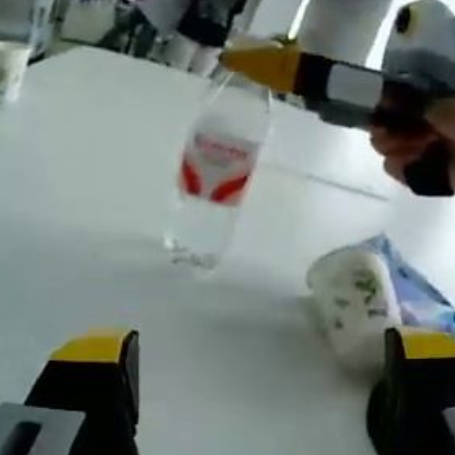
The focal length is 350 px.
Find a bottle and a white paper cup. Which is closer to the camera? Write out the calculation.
Bottle: at (235, 119), depth ~ 21.8 cm
White paper cup: at (7, 54), depth ~ 36.1 cm
Comparison: 21.8 < 36.1
Answer: bottle
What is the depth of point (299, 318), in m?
0.26
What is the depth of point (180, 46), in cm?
250.4
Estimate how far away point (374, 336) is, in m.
0.20
